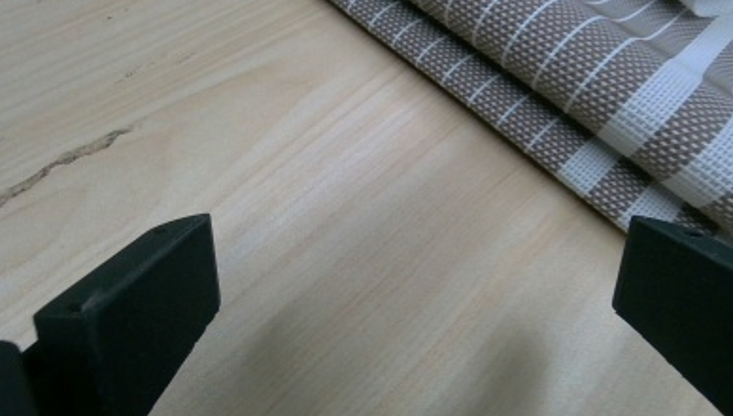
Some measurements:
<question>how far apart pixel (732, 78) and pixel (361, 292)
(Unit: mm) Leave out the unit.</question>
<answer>172</answer>
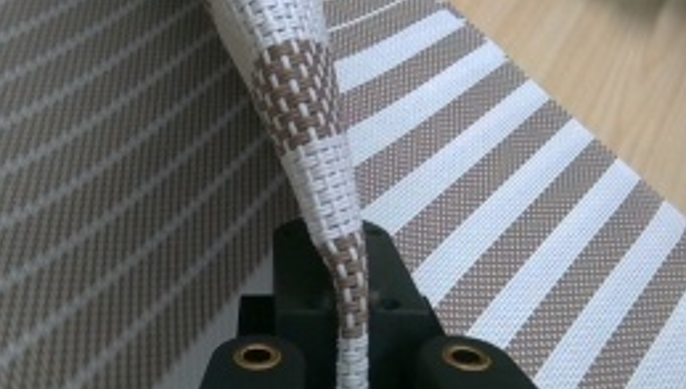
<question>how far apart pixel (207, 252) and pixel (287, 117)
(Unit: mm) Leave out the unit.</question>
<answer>77</answer>
